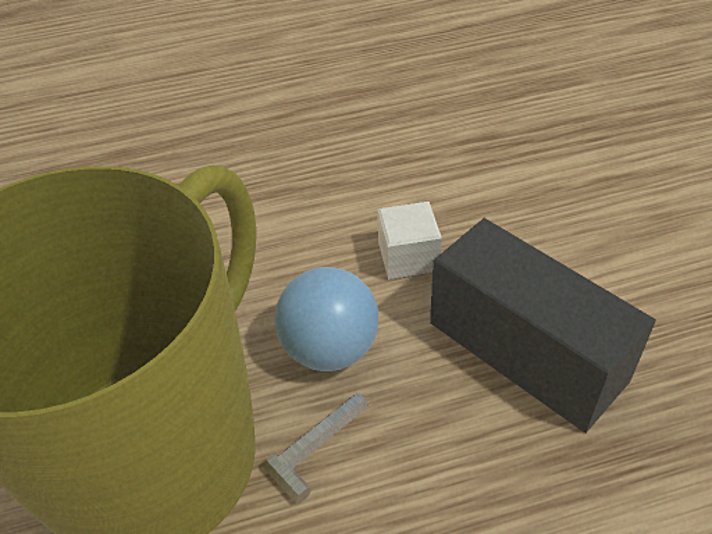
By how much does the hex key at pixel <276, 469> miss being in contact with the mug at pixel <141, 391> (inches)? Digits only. 0.2
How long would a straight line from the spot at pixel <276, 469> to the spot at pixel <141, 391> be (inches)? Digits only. 4.0
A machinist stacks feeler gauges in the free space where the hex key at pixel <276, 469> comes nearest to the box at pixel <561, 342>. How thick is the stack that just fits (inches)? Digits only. 1.9
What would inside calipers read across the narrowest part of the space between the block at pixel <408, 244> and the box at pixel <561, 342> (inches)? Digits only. 0.6
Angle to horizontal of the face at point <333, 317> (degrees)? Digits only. 38
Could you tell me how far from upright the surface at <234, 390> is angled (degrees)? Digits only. 2
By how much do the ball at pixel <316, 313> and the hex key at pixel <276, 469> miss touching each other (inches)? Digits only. 0.4
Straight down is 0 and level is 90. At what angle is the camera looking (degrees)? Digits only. 42
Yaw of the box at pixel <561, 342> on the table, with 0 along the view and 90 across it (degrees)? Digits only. 43
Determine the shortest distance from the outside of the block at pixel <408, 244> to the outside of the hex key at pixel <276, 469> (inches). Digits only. 2.5
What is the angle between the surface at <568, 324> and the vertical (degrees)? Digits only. 90
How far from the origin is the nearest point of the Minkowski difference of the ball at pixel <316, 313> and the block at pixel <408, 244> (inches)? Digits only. 1.0
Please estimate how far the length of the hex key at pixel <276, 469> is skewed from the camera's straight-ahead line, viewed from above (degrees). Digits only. 50
